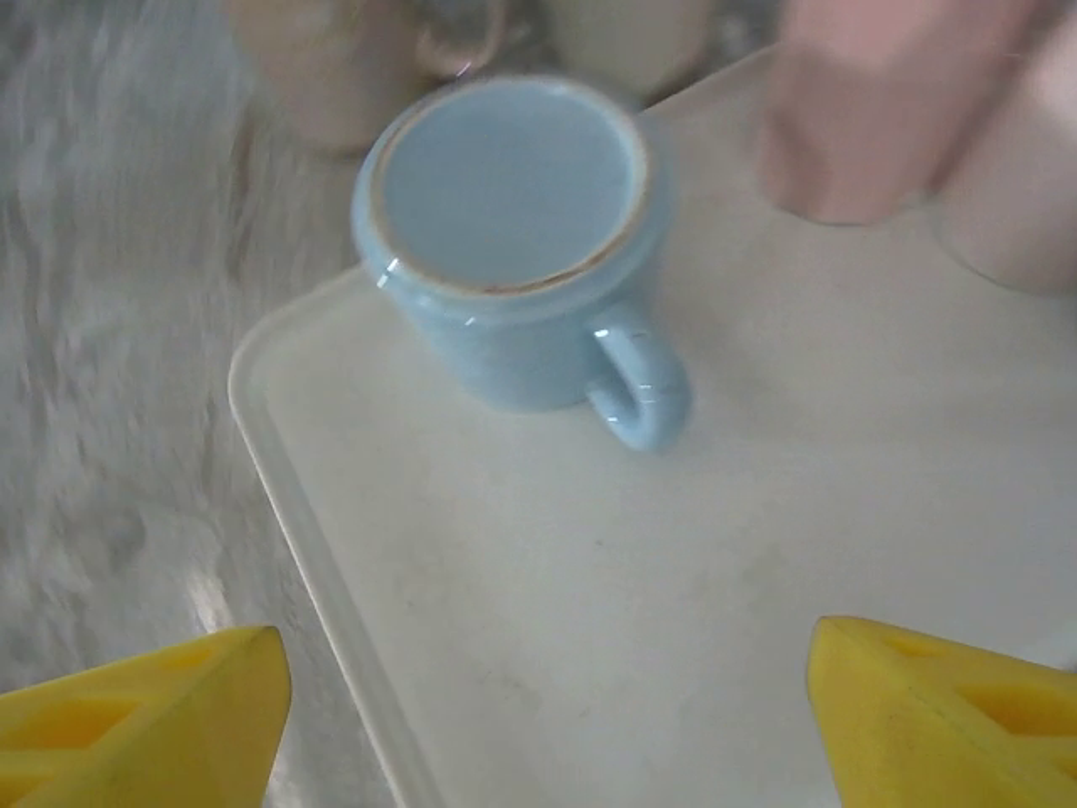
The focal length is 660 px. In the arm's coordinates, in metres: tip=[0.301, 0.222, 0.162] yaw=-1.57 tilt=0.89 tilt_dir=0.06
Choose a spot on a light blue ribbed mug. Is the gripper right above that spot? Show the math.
Light blue ribbed mug: pixel (514, 201)
Going straight down, the gripper lands at: (580, 692)
Gap right in the image ≈ -0.012 m
Gap up in the image ≈ 0.137 m
Image right, in the arm's axes = (cos(yaw), sin(yaw)) = (cos(-1.57), sin(-1.57)) = (0.001, -1.000)
Image up, in the arm's axes = (-sin(yaw), cos(yaw)) = (1.000, 0.001)
Move = gap right · image right + gap up · image up = -0.012 · (0.001, -1.000) + 0.137 · (1.000, 0.001) = (0.137, 0.012) m
Goal = tip + move = (0.301, 0.222) + (0.137, 0.012) = (0.438, 0.234) m
Distance to move = √(0.137² + 0.012²) = 0.138 m
Lined up (within 0.02 m)? 0.138 ≥ 0.02, so no
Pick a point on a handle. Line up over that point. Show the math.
Handle: pixel (645, 399)
Going straight down, the gripper lands at: (580, 692)
Gap right in the image ≈ 0.025 m
Gap up in the image ≈ 0.078 m
Image right, in the arm's axes = (cos(yaw), sin(yaw)) = (cos(-1.57), sin(-1.57)) = (0.001, -1.000)
Image up, in the arm's axes = (-sin(yaw), cos(yaw)) = (1.000, 0.001)
Move = gap right · image right + gap up · image up = 0.025 · (0.001, -1.000) + 0.078 · (1.000, 0.001) = (0.078, -0.025) m
Goal = tip + move = (0.301, 0.222) + (0.078, -0.025) = (0.379, 0.197) m
Distance to move = √(0.078² + (-0.025)²) = 0.082 m
Lined up before moving (within 0.02 m)? 0.082 ≥ 0.02, so no
